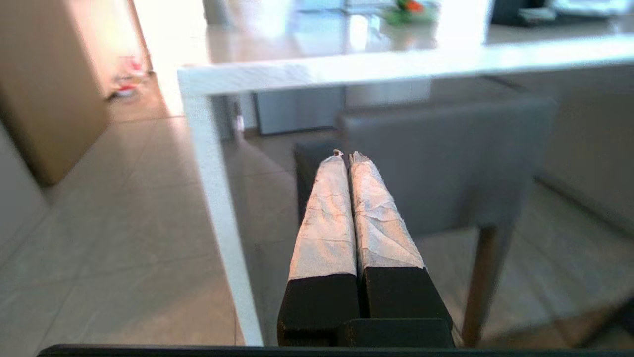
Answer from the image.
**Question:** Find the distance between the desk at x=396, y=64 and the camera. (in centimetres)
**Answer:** 49.2 cm

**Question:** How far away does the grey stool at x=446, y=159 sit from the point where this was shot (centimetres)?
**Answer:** 52.4 cm

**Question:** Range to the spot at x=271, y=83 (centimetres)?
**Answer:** 46.2 cm

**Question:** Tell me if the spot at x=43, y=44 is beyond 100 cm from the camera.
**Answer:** Yes

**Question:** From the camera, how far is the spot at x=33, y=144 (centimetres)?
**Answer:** 174.2 cm

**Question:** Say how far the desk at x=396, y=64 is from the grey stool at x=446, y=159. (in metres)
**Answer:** 0.171 m

